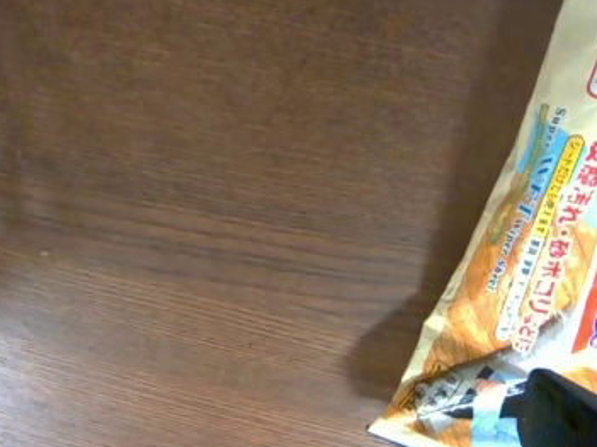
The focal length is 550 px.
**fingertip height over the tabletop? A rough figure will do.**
The tool tip's height over the tabletop is 15 cm.

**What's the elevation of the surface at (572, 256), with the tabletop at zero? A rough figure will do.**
Measured up from the tabletop, the surface at (572, 256) is at 4 cm.

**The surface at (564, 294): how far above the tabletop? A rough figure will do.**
Relative to the tabletop, the height of the surface at (564, 294) is 4 cm.

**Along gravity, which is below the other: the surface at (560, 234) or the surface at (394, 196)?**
Of the surface at (560, 234) and the surface at (394, 196), the surface at (394, 196) is lower.

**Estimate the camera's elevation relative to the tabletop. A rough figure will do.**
The lens's height over the tabletop is 23 cm.

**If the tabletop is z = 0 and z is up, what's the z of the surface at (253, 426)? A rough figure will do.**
Measured up from the tabletop, the surface at (253, 426) is at 0 cm.

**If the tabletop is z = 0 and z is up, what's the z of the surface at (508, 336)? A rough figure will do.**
The surface at (508, 336) is 3 cm above the tabletop.

